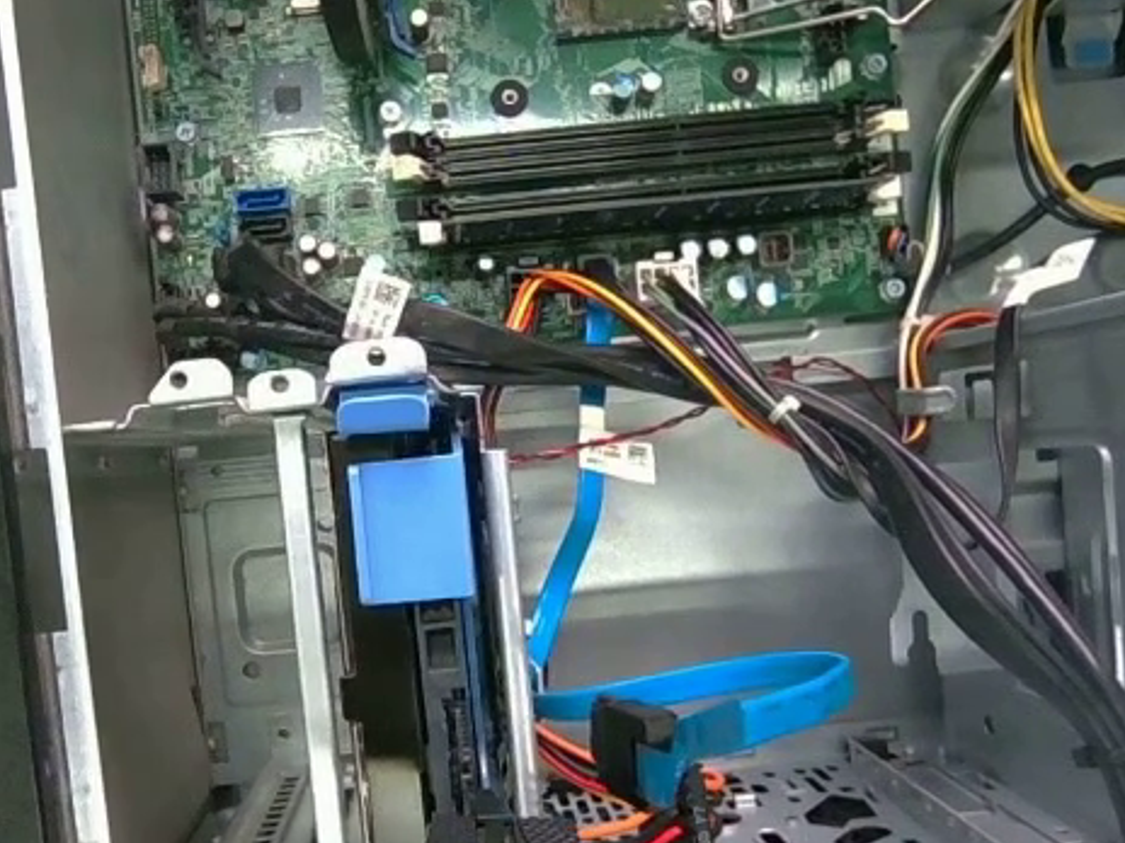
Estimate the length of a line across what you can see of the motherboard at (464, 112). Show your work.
Real size ~ 23.9 cm
Opposite edges: (139, 112), (898, 112)
Size in the image = 898 - 139 = 759 px
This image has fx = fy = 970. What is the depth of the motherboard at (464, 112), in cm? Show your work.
Distance = focal length * real size / size in the image = 970 * 23.9 / 759 = 30.5 cm
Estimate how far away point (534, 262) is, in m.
0.301
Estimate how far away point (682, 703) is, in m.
0.224
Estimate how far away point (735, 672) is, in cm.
22.1
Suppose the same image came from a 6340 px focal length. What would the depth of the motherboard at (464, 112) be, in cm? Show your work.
Distance = focal length * real size / size in the image = 6340 * 23.9 / 759 = 199.6 cm
